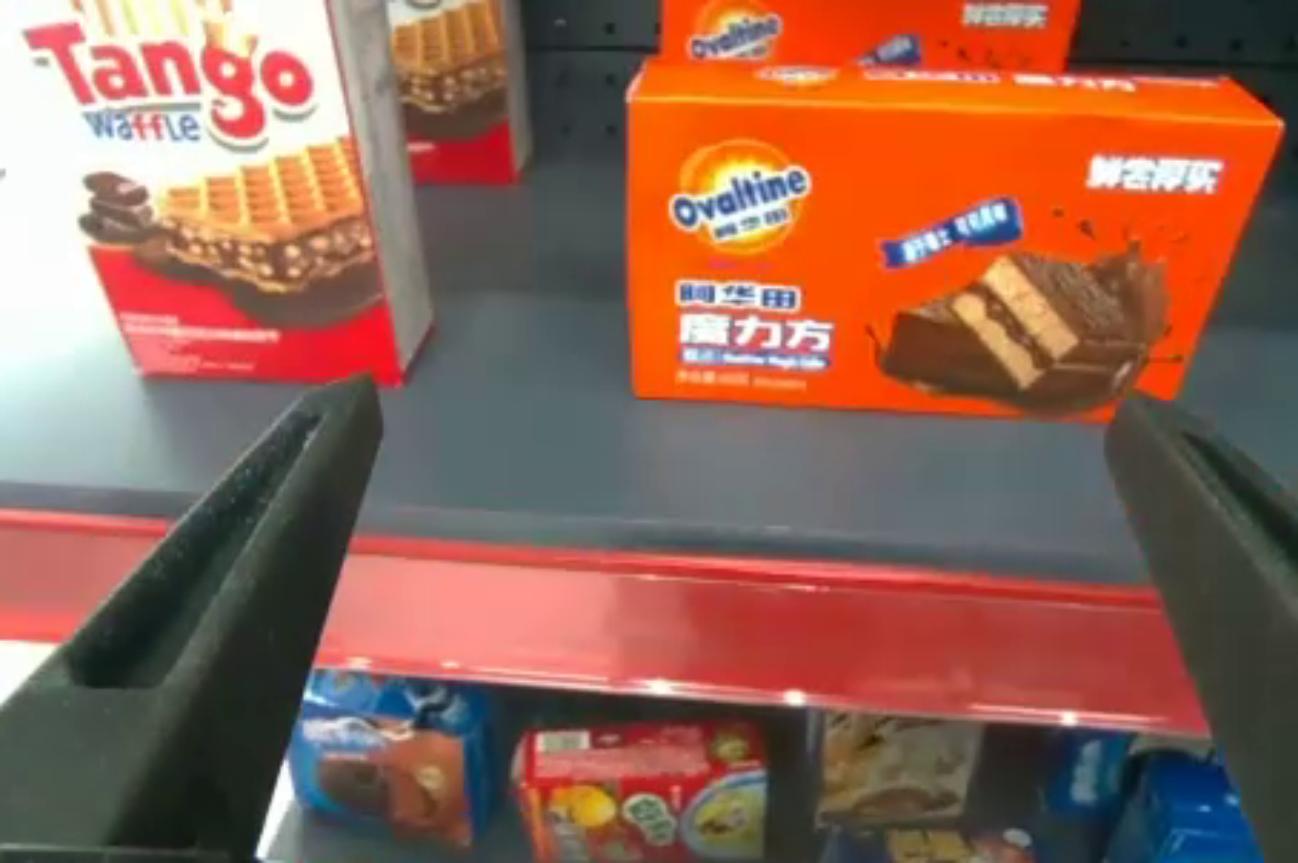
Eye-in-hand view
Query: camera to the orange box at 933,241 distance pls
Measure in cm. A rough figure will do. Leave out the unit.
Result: 26
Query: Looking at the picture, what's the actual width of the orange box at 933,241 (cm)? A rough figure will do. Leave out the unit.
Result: 10
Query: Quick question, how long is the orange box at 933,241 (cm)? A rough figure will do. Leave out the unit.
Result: 17
